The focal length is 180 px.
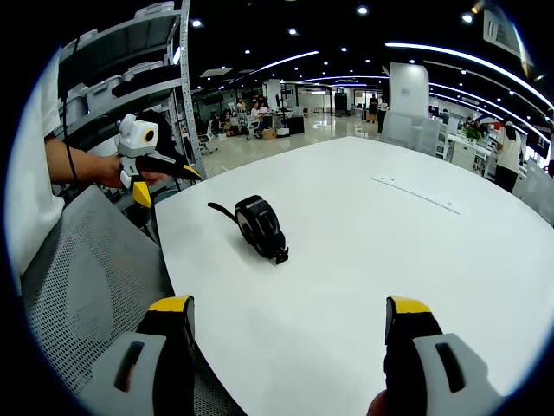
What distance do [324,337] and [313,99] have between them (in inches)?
258.94

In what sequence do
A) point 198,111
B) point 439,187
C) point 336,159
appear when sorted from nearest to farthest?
point 439,187 < point 336,159 < point 198,111

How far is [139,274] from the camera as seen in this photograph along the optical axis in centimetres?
21.7

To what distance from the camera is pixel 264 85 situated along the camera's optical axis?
511.6 cm

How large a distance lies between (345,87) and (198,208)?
679.7cm

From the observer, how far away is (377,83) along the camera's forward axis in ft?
14.880

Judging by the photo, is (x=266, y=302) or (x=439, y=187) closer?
(x=266, y=302)

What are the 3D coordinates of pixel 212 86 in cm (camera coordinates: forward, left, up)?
(482.8, 246.6, 432.6)

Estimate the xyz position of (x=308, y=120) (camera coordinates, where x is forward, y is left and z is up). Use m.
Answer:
(5.012, -0.712, 2.770)

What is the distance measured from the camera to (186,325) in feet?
0.312

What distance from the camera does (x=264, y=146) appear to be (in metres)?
3.961

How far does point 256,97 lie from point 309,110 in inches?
69.49

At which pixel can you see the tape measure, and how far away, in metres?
(261, 224), 0.269 metres

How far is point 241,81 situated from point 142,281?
6851 millimetres

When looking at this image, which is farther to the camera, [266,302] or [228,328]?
[266,302]

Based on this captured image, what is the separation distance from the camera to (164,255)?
0.312 metres

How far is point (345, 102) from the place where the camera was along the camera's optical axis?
5081 millimetres

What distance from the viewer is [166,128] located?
82.5cm

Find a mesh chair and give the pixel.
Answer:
(95, 277)
